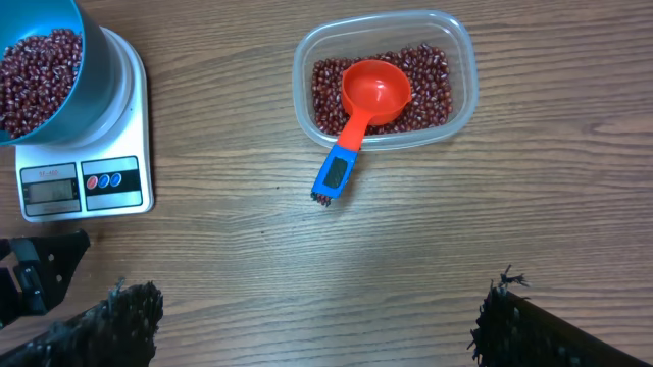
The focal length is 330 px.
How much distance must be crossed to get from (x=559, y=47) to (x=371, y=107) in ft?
0.711

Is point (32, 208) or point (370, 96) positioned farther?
point (32, 208)

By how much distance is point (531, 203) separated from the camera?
338 mm

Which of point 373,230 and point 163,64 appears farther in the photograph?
point 163,64

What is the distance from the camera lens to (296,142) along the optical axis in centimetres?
36.8

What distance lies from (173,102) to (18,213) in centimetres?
23.0

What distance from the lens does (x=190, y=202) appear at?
37.3cm

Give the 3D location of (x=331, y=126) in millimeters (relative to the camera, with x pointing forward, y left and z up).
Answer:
(328, -7, 54)

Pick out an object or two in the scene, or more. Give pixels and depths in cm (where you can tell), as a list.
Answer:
- orange scoop (372, 94): 33.3 cm
- scale (87, 184): 36.7 cm
- clear tub (461, 61)

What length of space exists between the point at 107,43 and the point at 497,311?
40.1 centimetres

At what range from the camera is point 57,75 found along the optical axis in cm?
34.4

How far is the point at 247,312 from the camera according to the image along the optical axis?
35.6 cm

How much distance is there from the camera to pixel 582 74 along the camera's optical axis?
34.5 cm

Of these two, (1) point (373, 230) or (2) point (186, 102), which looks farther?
(2) point (186, 102)

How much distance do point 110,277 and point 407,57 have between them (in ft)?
1.323

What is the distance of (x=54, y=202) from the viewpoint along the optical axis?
37.1 cm

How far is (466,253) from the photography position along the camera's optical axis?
1.113ft

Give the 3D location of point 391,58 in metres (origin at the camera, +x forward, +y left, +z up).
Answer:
(0.330, -0.067, 0.123)
